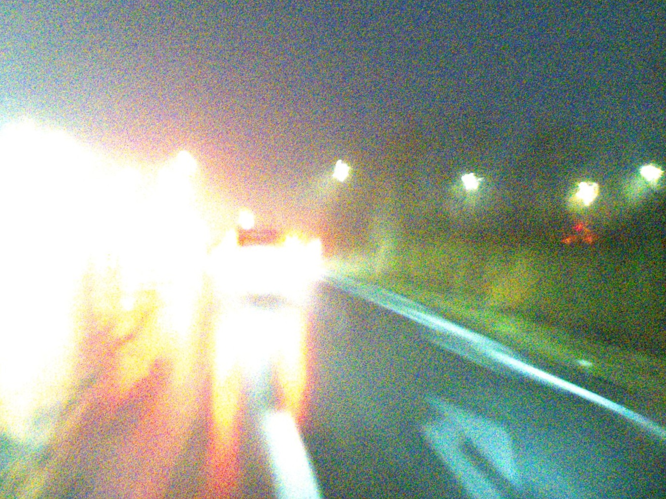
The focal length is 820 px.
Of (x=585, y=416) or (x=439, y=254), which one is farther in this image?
(x=439, y=254)

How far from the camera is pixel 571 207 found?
19.2 meters

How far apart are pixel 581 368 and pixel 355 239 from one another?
27145 mm

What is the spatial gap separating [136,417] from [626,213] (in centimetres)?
1218

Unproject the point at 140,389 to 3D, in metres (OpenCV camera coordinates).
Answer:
(-1.78, 1.23, 7.50)

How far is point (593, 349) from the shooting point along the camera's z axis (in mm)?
10879

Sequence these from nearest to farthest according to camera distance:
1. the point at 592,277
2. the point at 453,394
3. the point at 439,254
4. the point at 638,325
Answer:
the point at 453,394 → the point at 638,325 → the point at 592,277 → the point at 439,254

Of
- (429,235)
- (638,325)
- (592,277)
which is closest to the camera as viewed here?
(638,325)

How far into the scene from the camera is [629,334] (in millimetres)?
14055

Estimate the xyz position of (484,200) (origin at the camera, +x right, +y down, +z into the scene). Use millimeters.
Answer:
(4211, -1317, 22713)

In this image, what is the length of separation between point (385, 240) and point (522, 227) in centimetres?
1108

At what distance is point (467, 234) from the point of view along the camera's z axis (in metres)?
24.3

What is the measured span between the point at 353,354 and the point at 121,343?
3.06m

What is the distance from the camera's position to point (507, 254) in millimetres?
21000

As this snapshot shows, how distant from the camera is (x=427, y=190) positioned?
2982cm

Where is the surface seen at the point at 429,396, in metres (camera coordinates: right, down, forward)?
(0.88, 1.28, 7.50)

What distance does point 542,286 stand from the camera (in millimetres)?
19306

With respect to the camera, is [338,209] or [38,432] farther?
[338,209]

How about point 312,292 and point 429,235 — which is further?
point 429,235

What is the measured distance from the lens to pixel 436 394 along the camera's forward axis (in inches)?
295

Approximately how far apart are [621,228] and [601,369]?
7.47 m

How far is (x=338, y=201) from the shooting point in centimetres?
4249

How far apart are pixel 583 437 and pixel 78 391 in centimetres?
442
